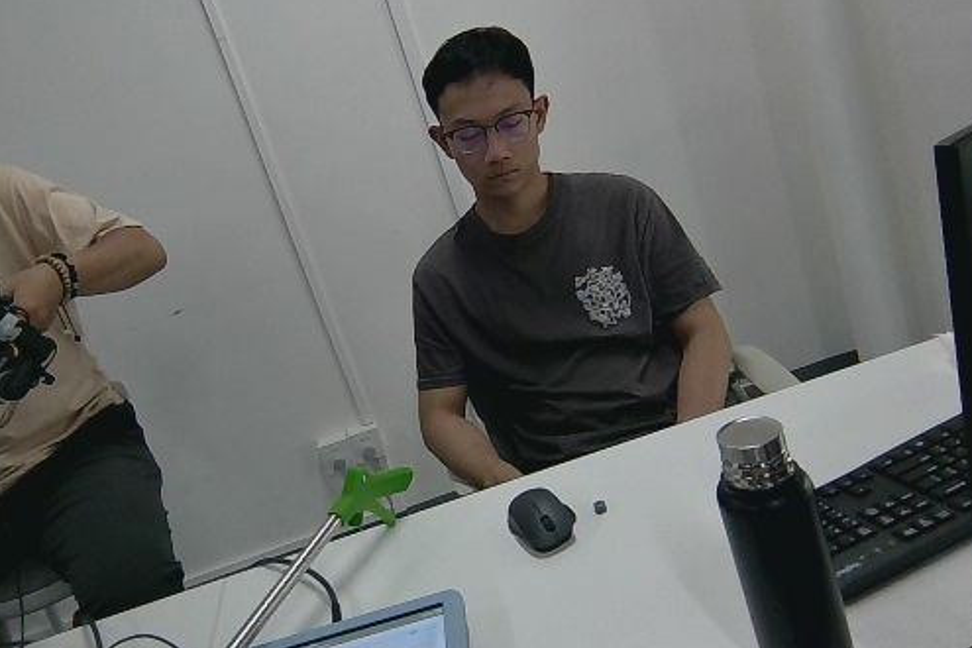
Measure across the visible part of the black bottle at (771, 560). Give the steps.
Actual size: about 6.6 cm
Edge pixels: (737, 569), (825, 546)
Size in pixels = sqrt((825 - 737)^2 + (569 - 546)^2) = 91 px
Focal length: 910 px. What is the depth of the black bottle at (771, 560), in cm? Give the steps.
Depth = focal length * actual size / size in pixels = 910 * 6.6 / 91 = 66.0 cm
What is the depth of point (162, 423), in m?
2.439
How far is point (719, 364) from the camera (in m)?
1.446
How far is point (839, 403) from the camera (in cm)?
109.4
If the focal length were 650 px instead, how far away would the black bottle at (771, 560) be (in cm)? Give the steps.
Depth = focal length * actual size / size in pixels = 650 * 6.6 / 91 = 47.1 cm
